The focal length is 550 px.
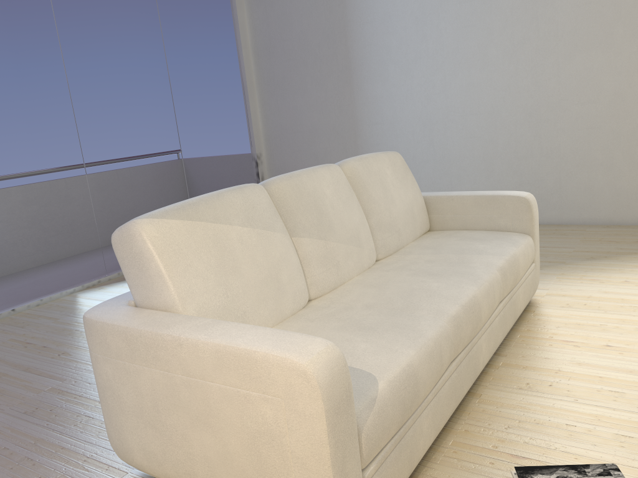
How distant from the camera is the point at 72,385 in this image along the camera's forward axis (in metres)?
2.53

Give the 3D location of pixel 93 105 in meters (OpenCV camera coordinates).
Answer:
(-1.74, -1.03, 4.25)

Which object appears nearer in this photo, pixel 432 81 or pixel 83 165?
pixel 83 165

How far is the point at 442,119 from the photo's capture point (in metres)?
4.81

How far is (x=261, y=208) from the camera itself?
6.62 feet

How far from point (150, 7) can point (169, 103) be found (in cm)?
79

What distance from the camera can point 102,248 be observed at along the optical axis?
4349 mm

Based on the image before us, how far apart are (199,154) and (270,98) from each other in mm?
1049

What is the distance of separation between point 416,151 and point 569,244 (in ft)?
5.40

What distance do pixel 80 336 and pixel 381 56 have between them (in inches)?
136

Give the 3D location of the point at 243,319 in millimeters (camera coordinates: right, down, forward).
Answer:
(-245, 261, 1786)

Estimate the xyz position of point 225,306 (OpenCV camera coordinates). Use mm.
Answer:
(-293, 212, 1736)

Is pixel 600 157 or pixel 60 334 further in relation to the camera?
pixel 600 157

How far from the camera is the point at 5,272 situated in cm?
372

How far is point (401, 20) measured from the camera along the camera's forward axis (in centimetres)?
480

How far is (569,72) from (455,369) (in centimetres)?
322

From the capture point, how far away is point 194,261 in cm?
170

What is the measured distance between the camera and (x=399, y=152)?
201 inches

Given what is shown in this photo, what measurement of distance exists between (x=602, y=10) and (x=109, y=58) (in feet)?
12.2

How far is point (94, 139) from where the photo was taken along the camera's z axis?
4.26 meters

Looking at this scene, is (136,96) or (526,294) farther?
(136,96)

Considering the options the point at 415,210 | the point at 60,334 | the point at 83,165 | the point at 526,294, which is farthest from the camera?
the point at 83,165

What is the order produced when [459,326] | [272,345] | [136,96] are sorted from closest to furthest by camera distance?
[272,345] < [459,326] < [136,96]
